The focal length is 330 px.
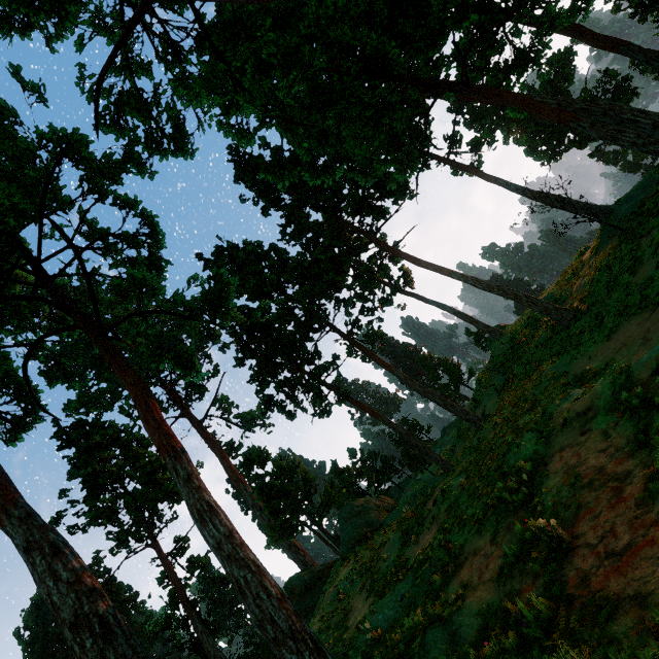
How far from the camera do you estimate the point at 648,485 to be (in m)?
5.87

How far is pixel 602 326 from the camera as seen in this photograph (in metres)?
16.3

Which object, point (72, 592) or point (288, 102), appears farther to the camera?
point (288, 102)

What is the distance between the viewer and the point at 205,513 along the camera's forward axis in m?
7.88

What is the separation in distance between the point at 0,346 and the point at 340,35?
21.9 metres

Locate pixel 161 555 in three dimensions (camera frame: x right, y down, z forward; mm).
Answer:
(-13963, 18745, 27328)

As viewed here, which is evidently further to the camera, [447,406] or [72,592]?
[447,406]

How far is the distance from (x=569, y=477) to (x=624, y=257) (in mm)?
14512

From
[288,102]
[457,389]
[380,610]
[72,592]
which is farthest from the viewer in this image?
[457,389]

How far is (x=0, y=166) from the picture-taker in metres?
12.5

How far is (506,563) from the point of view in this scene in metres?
8.40

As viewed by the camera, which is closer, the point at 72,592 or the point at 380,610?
the point at 72,592

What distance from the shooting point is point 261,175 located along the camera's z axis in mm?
11312

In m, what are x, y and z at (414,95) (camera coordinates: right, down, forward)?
(4.31, -11.87, 16.70)

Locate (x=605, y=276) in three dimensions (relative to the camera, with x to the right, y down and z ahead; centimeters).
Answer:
(1537, -295, 1831)

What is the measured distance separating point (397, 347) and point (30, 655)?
294 feet

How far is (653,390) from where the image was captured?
792 cm

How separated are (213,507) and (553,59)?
2684 inches

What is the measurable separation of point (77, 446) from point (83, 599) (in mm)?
30369

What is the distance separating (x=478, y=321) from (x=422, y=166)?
15.7 m

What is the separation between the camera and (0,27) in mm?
13406

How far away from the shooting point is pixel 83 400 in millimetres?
38281

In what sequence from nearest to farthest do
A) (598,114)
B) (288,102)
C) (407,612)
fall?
(288,102), (407,612), (598,114)
